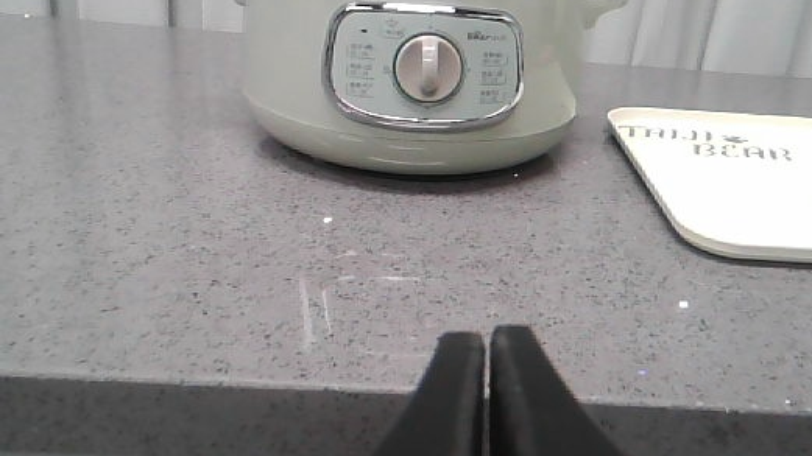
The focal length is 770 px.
[request] answer left or right: which way must the tray at column 750, row 187 move to be horizontally centred in the image?
[reply] Left
[request] Does the round dial come in wider than 3.7in?
[reply] No
[request] Answer up or down. In the frame, which way is the tray at column 750, row 187 from the round dial?
[reply] Down
[request] Imagine someone sliding the round dial over to the tray at column 750, row 187. Right or left, in the image?
[reply] Right
